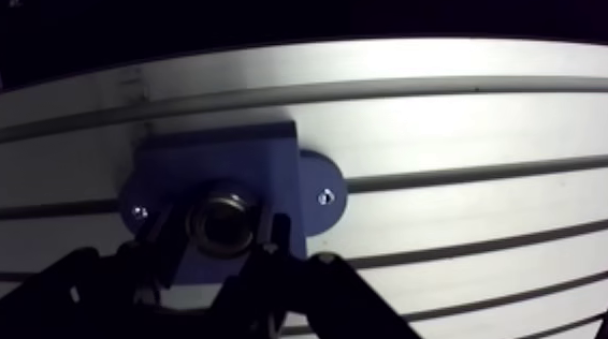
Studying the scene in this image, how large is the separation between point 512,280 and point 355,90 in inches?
6.65

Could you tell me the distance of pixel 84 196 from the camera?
20.6cm

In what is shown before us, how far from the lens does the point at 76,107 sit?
0.19 meters

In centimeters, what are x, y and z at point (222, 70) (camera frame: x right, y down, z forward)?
(-3.7, -4.6, 18.5)

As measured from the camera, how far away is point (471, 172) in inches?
8.53

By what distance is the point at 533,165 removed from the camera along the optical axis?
0.22 m

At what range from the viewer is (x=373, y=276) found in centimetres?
23.5

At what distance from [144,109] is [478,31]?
172mm

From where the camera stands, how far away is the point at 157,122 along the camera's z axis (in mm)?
193

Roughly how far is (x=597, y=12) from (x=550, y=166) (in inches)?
3.89

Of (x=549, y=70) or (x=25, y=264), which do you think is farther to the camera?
(x=25, y=264)

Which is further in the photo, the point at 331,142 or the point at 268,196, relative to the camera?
the point at 331,142

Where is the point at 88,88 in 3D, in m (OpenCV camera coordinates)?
(-0.108, -0.041, 0.184)

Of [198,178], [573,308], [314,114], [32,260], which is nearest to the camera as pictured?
[198,178]

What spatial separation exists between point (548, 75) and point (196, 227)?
0.642 feet

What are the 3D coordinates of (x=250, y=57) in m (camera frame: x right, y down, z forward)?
(-0.024, -0.052, 0.184)

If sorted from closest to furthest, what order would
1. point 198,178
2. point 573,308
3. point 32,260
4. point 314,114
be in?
point 198,178
point 314,114
point 32,260
point 573,308

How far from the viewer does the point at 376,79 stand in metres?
0.20

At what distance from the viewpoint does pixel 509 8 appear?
180 mm

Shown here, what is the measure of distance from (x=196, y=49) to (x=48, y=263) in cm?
16.8

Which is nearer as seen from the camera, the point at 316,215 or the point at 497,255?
the point at 316,215

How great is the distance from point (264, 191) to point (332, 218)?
0.04 meters

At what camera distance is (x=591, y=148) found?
0.686 feet
